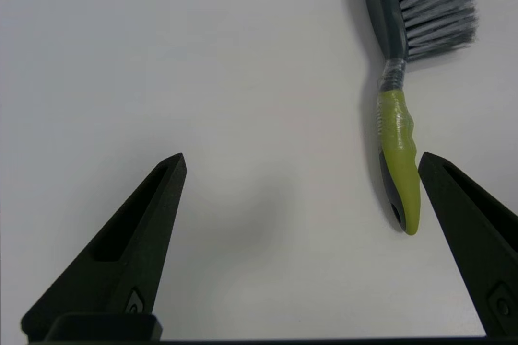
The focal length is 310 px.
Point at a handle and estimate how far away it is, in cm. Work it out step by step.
Location: (396, 156)
Edge pixels: (391, 90), (406, 232)
Apparent size = √((406 − 391)² + (232 − 90)²) = 143 px
Actual size ≈ 11.3 cm
Depth = focal length × actual size / apparent size = 310 × 11.3 / 143 = 24.5 cm
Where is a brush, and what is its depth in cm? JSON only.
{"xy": [424, 28], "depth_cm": 25.0}
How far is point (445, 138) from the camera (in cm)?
26.4
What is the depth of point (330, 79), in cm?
28.7
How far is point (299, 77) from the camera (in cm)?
29.2
